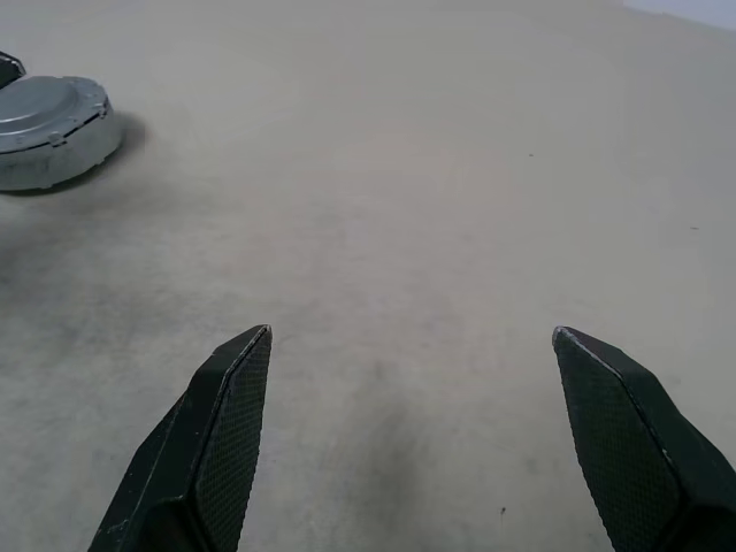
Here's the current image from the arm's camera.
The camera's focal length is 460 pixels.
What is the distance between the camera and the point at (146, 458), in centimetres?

6.4 centimetres

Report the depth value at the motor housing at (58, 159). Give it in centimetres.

23.1 centimetres

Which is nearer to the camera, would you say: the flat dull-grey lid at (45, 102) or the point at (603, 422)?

the point at (603, 422)

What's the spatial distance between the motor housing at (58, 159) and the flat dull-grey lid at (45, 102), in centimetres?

3.1 centimetres

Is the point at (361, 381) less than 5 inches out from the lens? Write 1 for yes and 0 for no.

0

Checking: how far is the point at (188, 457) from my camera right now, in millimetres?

63 millimetres

